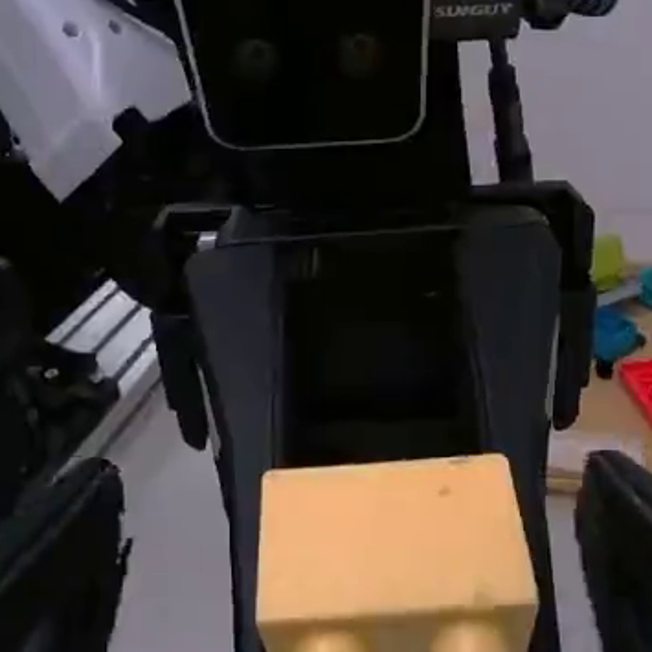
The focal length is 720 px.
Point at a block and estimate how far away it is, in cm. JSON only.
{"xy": [397, 553], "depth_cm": 8.1}
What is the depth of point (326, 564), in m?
0.081
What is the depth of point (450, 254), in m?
0.143
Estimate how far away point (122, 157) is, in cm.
25.1
